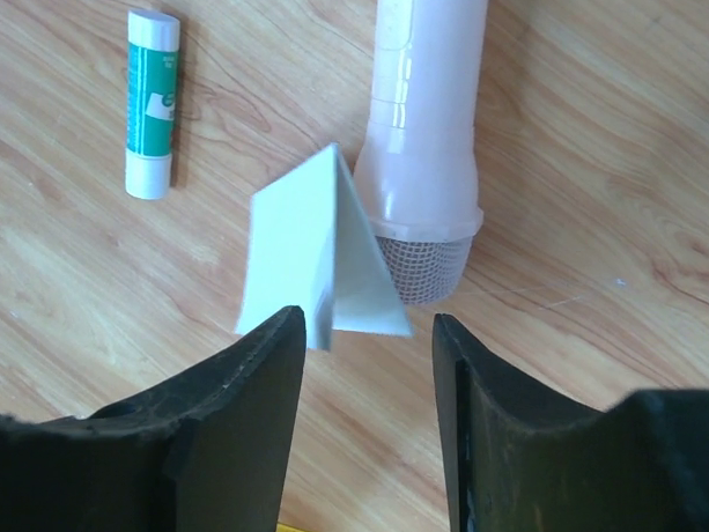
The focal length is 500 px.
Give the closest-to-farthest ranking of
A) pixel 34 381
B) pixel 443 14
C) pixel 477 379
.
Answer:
pixel 477 379
pixel 443 14
pixel 34 381

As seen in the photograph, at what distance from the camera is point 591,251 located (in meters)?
0.182

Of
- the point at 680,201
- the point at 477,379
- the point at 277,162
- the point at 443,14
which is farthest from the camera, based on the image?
the point at 277,162

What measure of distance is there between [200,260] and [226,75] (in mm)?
99

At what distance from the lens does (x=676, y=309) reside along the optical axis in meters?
0.176

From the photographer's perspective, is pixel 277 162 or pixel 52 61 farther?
pixel 52 61

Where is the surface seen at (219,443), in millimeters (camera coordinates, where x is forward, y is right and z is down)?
(82, -22, 29)

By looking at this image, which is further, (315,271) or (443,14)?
(315,271)

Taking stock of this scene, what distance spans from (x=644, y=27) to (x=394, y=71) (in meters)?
0.079

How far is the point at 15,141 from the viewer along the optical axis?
11.59 inches

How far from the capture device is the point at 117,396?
0.359m

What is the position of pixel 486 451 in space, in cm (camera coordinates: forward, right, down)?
(7.2, 2.0, 2.7)

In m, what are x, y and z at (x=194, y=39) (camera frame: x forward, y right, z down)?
(0.218, -0.069, -0.098)

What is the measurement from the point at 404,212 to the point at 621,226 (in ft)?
0.272

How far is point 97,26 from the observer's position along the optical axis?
0.778 ft

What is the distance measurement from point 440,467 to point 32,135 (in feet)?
0.945

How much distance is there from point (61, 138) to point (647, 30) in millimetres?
282

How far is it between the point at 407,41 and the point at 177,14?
12.3 centimetres

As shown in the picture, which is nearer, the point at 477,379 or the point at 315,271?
the point at 477,379

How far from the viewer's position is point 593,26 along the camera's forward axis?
0.153 meters

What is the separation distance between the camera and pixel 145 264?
0.290 meters

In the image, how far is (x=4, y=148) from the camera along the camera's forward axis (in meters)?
0.302

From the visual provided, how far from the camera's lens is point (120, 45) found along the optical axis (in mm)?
236
